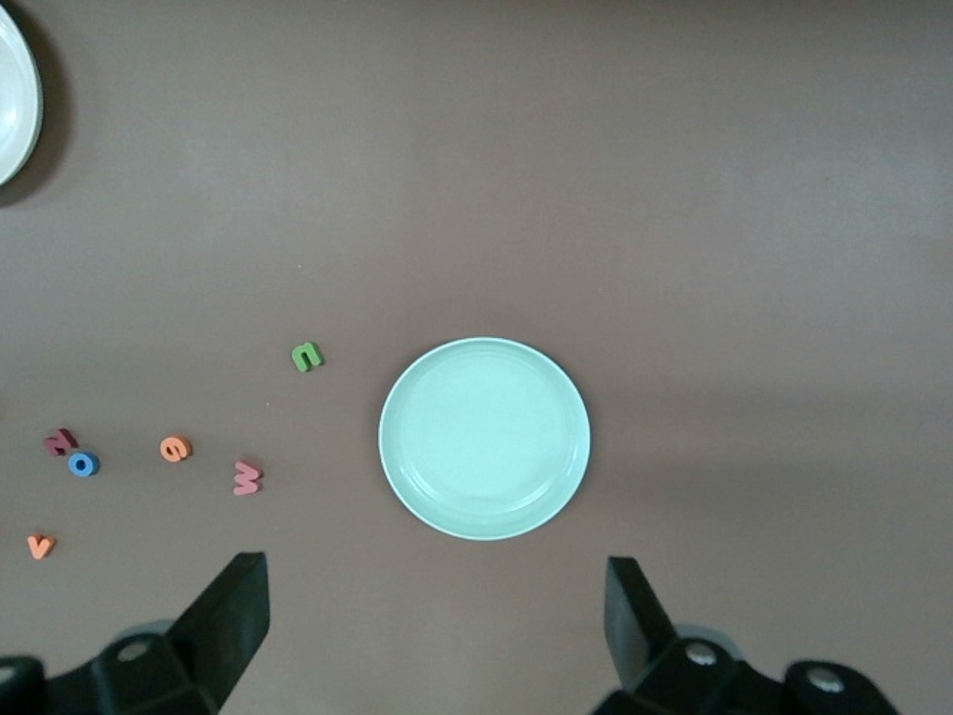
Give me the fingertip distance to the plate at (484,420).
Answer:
The plate at (484,420) is 39.4 centimeters away.
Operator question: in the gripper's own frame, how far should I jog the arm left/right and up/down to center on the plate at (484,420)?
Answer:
You'd move 1.9 centimeters to the right and 4.5 centimeters down.
